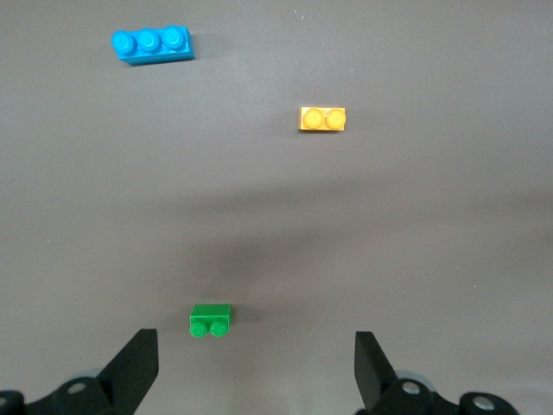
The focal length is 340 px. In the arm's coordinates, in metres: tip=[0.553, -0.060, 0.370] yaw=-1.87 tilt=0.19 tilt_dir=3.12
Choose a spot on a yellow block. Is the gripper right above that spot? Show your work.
Yellow block: pixel (315, 118)
Going straight down, the gripper lands at: (259, 186)
Offset right in the picture: about 0.080 m
Offset up in the picture: about 0.101 m
Picture right, in the arm's axes = (cos(yaw), sin(yaw)) = (cos(-1.87), sin(-1.87)) = (-0.295, -0.956)
Picture up, in the arm's axes = (-sin(yaw), cos(yaw)) = (0.956, -0.295)
Move = offset right * picture right + offset up * picture up = 0.080 * (-0.295, -0.956) + 0.101 * (0.956, -0.295) = (0.073, -0.106) m
Goal = tip + move = (0.553, -0.060) + (0.073, -0.106) = (0.626, -0.166) m
Distance to move = sqrt(0.073^2 + (-0.106)^2) = 0.129 m
Lined up (within 0.02 m)? 0.129 >= 0.02, so no
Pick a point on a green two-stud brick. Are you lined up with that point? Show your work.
Green two-stud brick: pixel (208, 317)
Going straight down, the gripper lands at: (259, 186)
Offset right in the picture: about -0.090 m
Offset up in the picture: about -0.208 m
Picture right, in the arm's axes = (cos(yaw), sin(yaw)) = (cos(-1.87), sin(-1.87)) = (-0.295, -0.956)
Picture up, in the arm's axes = (-sin(yaw), cos(yaw)) = (0.956, -0.295)
Move = offset right * picture right + offset up * picture up = -0.090 * (-0.295, -0.956) + (-0.208) * (0.956, -0.295) = (-0.172, 0.147) m
Goal = tip + move = (0.553, -0.060) + (-0.172, 0.147) = (0.381, 0.087) m
Distance to move = sqrt((-0.172)^2 + 0.147^2) = 0.226 m
Lined up (within 0.02 m)? 0.226 >= 0.02, so no
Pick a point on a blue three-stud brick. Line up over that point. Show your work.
Blue three-stud brick: pixel (143, 47)
Going straight down, the gripper lands at: (259, 186)
Offset right in the picture: about -0.140 m
Offset up in the picture: about 0.192 m
Picture right, in the arm's axes = (cos(yaw), sin(yaw)) = (cos(-1.87), sin(-1.87)) = (-0.295, -0.956)
Picture up, in the arm's axes = (-sin(yaw), cos(yaw)) = (0.956, -0.295)
Move = offset right * picture right + offset up * picture up = -0.140 * (-0.295, -0.956) + 0.192 * (0.956, -0.295) = (0.225, 0.077) m
Goal = tip + move = (0.553, -0.060) + (0.225, 0.077) = (0.778, 0.017) m
Distance to move = sqrt(0.225^2 + 0.077^2) = 0.238 m
Lined up before moving (within 0.02 m)? 0.238 >= 0.02, so no
